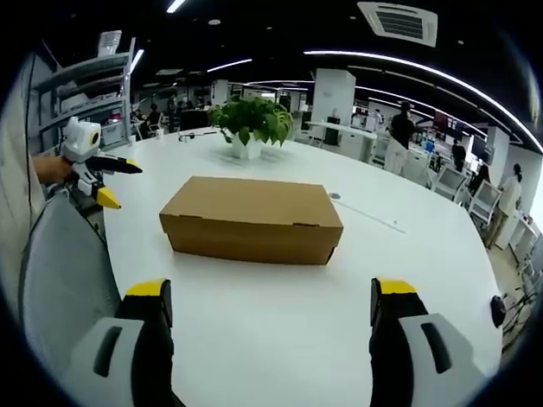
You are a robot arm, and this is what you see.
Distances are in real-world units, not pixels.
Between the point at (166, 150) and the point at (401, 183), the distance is 131.0 centimeters.
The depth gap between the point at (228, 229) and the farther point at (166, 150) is 66.6 centimeters.
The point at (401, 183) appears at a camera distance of 73.2 centimeters.
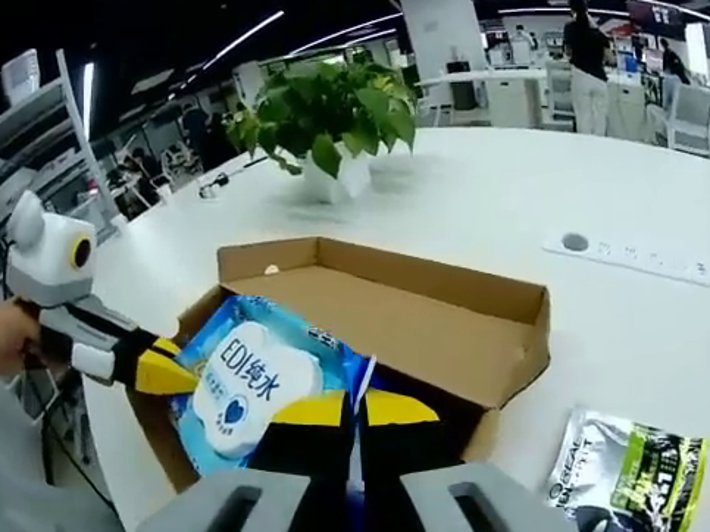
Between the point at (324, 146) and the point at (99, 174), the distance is 186.5 centimeters.
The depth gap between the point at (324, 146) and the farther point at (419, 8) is 342.3 centimeters.
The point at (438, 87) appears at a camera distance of 407.9 centimeters.
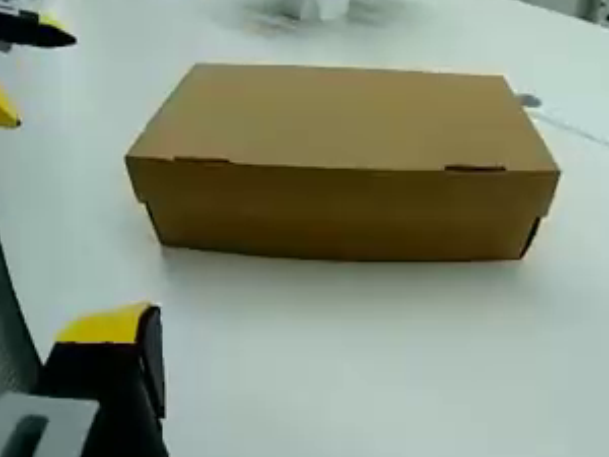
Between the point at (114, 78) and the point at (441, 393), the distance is 60.3 centimeters.
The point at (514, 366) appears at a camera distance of 24.5 centimeters.
